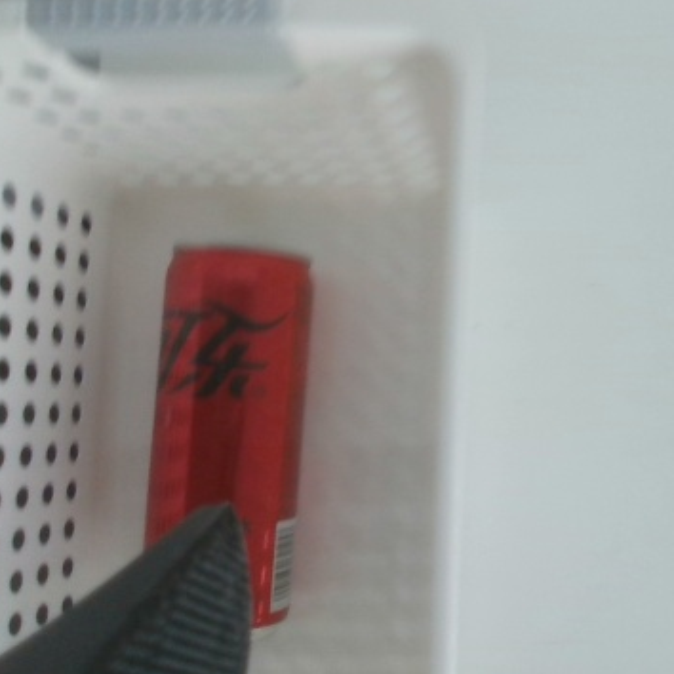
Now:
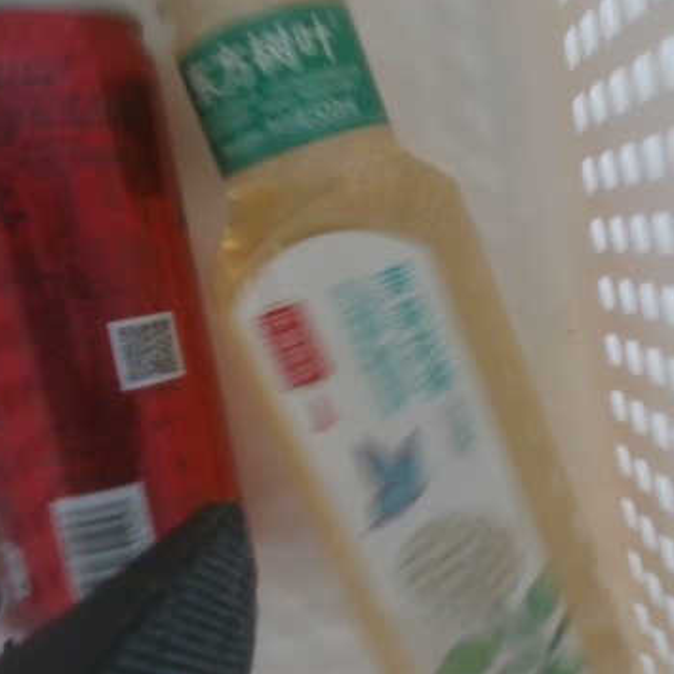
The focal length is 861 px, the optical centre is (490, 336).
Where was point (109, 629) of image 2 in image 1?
on the gripper
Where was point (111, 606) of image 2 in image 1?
on the gripper
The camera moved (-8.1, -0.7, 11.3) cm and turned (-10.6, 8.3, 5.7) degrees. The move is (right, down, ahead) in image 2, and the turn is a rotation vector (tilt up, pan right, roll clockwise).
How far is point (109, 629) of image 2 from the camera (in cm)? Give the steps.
In image 1: it moves with the camera, so can't triangulate
Depth ≈ 8.5 cm
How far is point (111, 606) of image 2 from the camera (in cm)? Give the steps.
In image 1: it moves with the camera, so can't triangulate
Depth ≈ 9.0 cm
